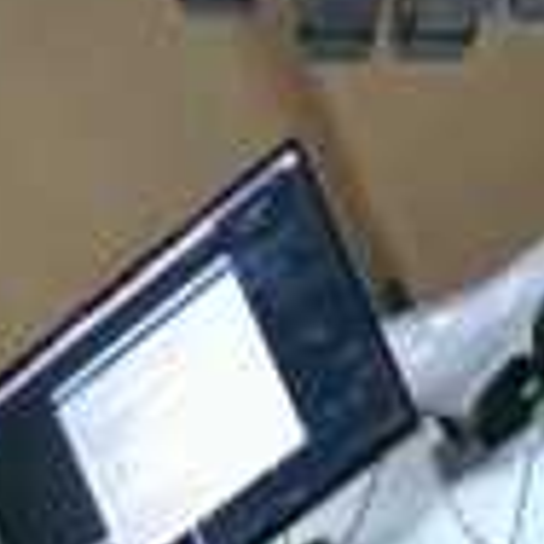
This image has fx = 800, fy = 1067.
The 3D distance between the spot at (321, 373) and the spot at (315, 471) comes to 9.6 centimetres.
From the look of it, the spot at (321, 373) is 101.8 centimetres from the camera.
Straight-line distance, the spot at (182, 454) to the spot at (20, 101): 184.9 centimetres.
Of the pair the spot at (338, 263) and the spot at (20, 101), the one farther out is the spot at (20, 101).
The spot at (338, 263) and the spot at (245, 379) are 16.4 centimetres apart.
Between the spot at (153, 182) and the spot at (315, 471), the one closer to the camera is the spot at (315, 471).
